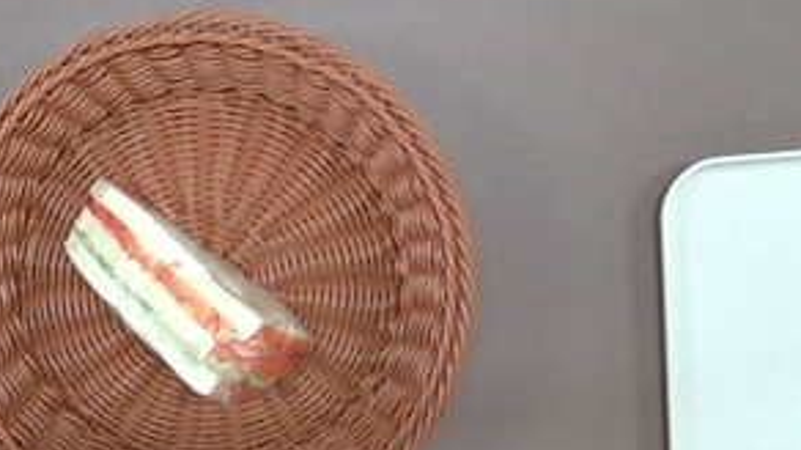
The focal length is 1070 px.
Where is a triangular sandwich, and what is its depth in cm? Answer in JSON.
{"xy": [179, 292], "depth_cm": 53.1}
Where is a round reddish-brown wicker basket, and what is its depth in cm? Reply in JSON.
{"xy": [1, 377], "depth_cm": 60.2}
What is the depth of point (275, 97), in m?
0.594
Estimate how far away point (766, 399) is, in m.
0.639
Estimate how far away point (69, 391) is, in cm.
62.5
